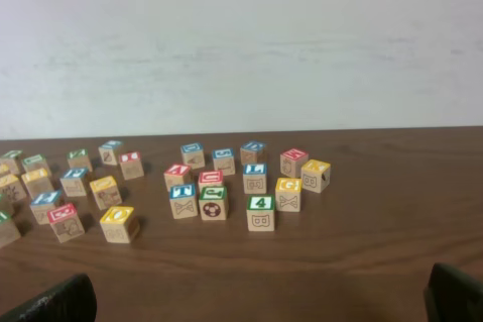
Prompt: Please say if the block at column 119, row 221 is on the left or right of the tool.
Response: The answer is left.

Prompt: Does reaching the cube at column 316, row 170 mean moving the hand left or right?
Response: Pretty sure it's right.

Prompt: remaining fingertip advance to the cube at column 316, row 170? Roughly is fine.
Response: Close to 13 inches.

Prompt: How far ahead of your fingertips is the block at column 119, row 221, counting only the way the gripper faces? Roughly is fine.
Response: Looks like 9 inches.

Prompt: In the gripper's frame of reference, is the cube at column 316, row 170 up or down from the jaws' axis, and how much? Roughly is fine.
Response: Go 4 inches down.

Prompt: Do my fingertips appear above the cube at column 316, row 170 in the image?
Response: No.

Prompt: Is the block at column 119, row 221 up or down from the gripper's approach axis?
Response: You'd move down.

